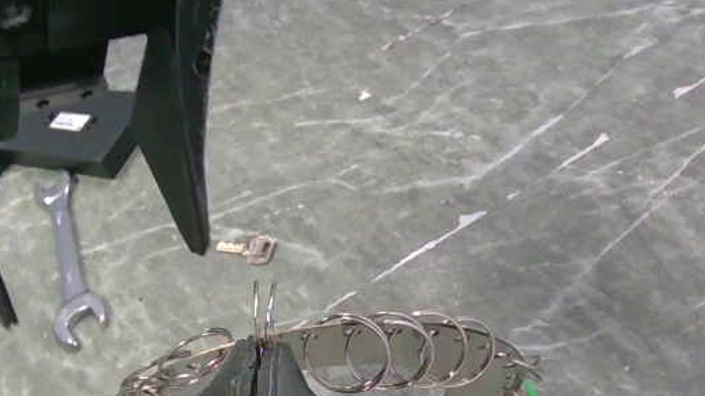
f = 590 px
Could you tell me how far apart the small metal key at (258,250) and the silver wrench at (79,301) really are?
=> 15.9 cm.
